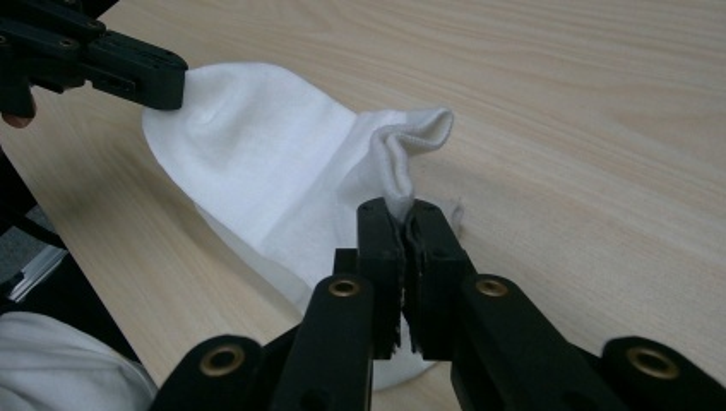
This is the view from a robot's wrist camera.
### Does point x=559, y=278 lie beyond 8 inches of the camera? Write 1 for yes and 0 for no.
0

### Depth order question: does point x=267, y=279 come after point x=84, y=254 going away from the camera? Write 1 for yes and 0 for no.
0

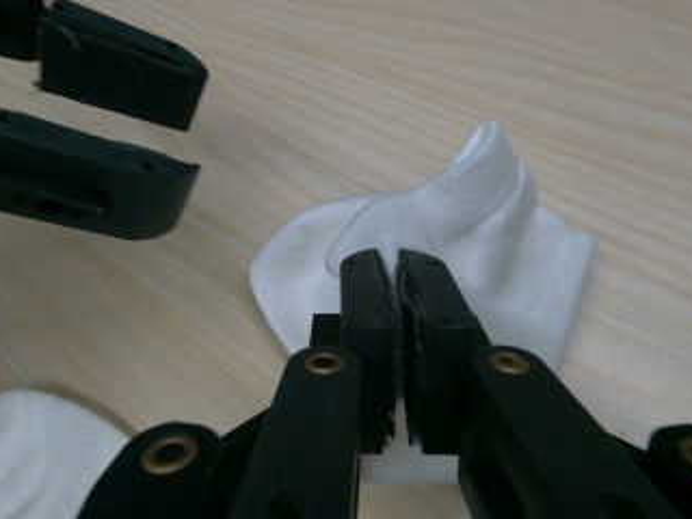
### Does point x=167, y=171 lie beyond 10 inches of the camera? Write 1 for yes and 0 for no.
0

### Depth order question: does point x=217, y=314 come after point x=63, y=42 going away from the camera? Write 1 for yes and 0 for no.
1

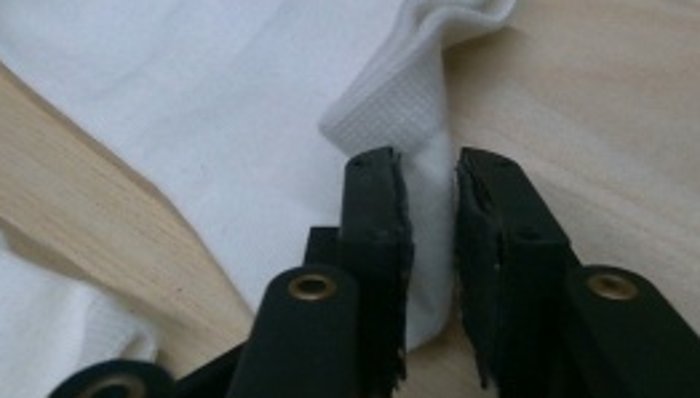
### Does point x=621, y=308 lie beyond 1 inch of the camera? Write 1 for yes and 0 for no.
1

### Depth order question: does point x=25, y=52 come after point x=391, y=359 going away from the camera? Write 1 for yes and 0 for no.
1

